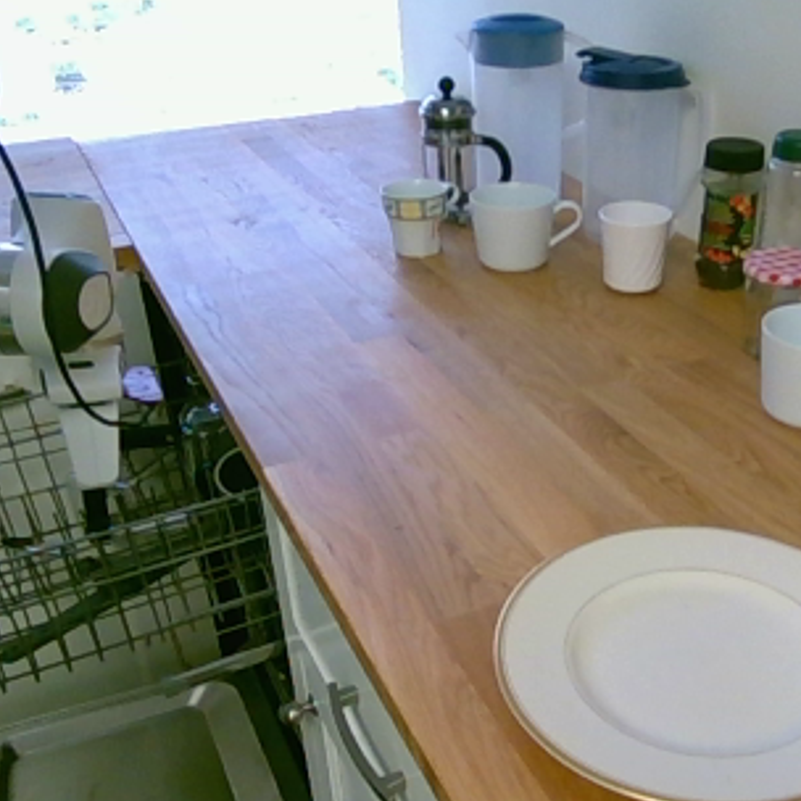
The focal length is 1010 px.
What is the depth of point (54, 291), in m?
0.829
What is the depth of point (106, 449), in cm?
92.9
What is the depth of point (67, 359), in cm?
93.3
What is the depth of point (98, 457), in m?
0.928
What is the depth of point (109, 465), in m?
0.935
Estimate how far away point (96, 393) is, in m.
0.917
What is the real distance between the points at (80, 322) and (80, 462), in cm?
13.8
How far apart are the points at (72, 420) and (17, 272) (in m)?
0.146
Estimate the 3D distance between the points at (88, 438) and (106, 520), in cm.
15.1
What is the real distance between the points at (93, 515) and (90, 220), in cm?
30.2
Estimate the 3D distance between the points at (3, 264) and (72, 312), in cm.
6.2
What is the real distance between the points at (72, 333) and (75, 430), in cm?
10.3
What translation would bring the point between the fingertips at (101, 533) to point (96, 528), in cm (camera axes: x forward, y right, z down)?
-1.6, 0.1, -0.6
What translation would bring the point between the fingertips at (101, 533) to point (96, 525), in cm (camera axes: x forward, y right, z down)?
-1.7, 0.2, -0.9
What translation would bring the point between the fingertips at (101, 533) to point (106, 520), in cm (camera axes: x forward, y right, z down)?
-1.5, 1.2, -1.4
